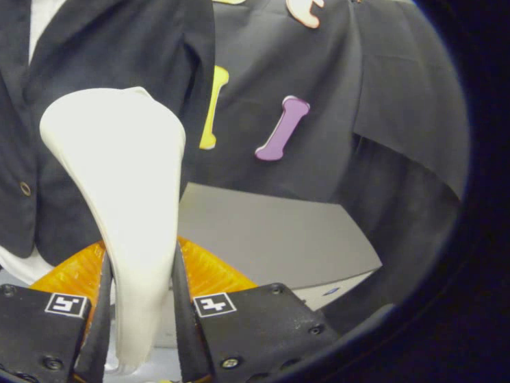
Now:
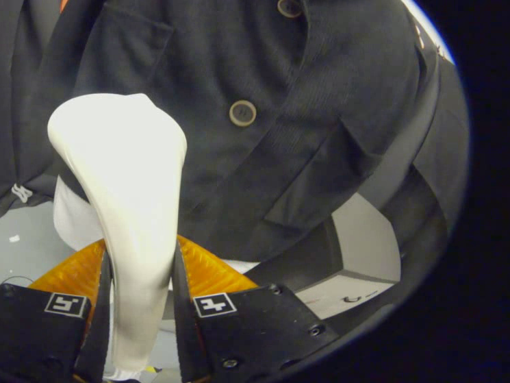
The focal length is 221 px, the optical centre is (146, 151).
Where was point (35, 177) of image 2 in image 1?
[12, 239]
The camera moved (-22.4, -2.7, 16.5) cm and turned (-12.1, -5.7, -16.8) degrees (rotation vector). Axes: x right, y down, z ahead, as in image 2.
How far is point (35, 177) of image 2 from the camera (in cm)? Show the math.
In image 1: (12, 239)
Lens distortion: too large to triangulate
Depth ≈ 105.8 cm
